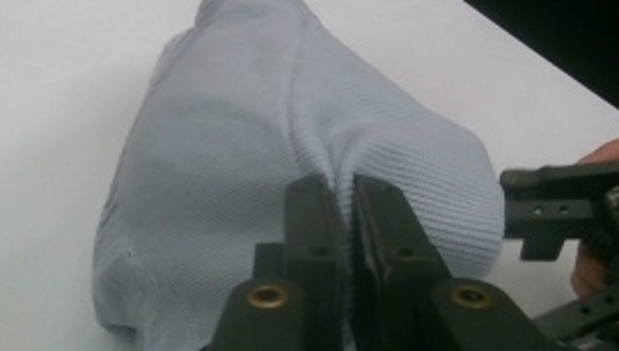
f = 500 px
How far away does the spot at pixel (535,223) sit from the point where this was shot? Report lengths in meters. 0.23 meters
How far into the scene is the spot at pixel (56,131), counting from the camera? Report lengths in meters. 0.25 meters
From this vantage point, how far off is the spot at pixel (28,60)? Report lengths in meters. 0.28 meters
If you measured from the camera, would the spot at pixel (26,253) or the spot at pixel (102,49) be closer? the spot at pixel (26,253)
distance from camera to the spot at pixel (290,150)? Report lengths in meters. 0.12 meters
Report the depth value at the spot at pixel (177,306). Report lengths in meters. 0.13 meters
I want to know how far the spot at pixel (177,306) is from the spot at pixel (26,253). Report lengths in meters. 0.11 meters
